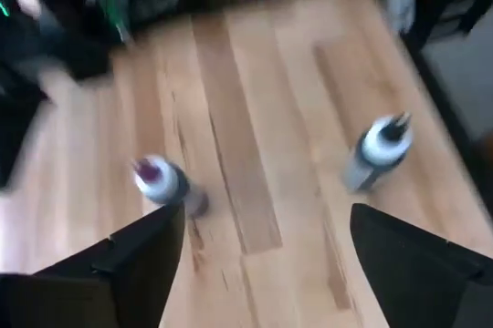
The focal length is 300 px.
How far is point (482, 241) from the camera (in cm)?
25.7
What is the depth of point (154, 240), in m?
0.077
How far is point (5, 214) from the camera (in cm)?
32.9
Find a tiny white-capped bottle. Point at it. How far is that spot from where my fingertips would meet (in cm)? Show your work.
Where the fingertips would meet: pixel (274, 217), depth ~ 11.0 cm
Tiny white-capped bottle: pixel (379, 151), depth ~ 20.4 cm
Ahead = object depth - fingertip depth = 20.4 - 11.0 = 9.4 cm
Right of the fingertips ~ 8.1 cm
Down from the fingertips ~ -2.9 cm
Total distance = sqrt(ahead**2 + right**2 + down**2) = sqrt(9.4**2 + 8.1**2 + (-2.9)**2) = 12.7 cm
